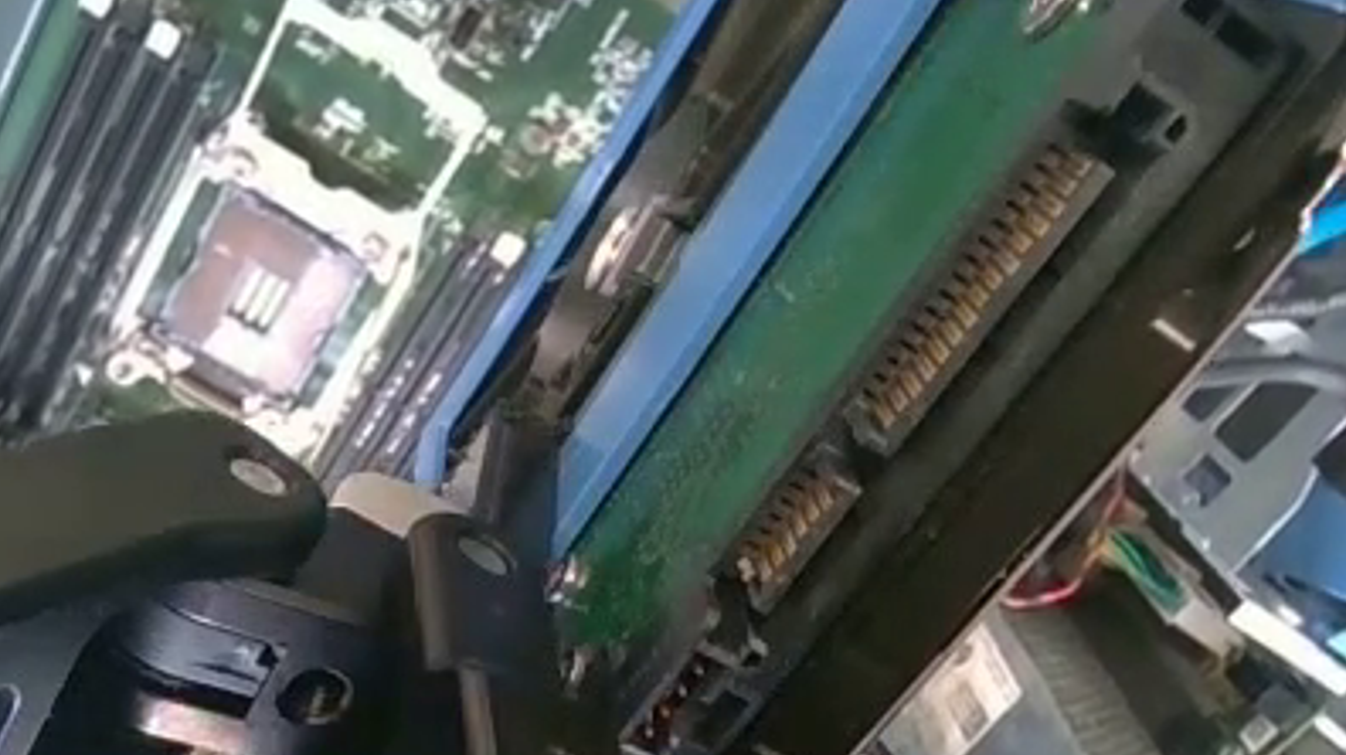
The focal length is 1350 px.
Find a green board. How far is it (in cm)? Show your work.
Pixel: (946, 137)
Opposite edges: (596, 646), (1021, 26)
Size in pixels = √((1021 − 596)² + (646 − 26)²) = 752 px
Physical size ≈ 6.3 cm
Depth = focal length × physical size / size in pixels = 1350 × 6.3 / 752 = 11.3 cm
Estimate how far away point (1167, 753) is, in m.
0.40
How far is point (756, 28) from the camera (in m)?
0.16
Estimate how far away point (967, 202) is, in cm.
10.1
